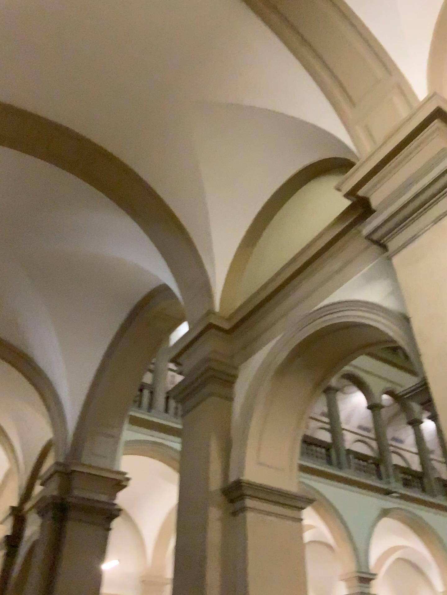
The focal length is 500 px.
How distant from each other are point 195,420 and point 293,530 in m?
1.19

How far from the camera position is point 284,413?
4207 millimetres

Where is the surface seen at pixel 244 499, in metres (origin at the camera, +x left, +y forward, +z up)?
(-0.15, 3.81, -1.55)

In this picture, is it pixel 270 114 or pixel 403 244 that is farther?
pixel 270 114

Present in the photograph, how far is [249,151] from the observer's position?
196 inches

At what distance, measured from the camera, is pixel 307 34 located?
13.4 feet

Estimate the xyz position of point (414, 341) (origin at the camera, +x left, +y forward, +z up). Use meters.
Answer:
(-1.03, 2.71, -0.25)

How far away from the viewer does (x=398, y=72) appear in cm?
362

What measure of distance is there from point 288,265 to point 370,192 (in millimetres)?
983

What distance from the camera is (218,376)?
4.57 metres

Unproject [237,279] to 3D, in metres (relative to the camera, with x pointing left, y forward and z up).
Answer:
(-0.13, 4.92, 0.17)

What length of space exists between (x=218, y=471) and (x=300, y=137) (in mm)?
2908

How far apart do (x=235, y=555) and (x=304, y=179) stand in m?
3.32

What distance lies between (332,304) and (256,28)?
250 centimetres

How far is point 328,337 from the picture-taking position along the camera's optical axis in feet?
12.9

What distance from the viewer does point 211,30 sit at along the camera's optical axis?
4.48 metres

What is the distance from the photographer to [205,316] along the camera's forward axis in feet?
16.1

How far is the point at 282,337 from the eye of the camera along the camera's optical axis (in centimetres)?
412

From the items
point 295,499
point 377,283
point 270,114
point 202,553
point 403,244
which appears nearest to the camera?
point 403,244

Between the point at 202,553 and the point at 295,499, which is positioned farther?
the point at 295,499

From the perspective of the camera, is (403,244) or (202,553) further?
(202,553)

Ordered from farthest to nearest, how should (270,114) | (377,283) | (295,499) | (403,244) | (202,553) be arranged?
(270,114), (295,499), (202,553), (377,283), (403,244)

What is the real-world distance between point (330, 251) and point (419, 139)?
1.12m
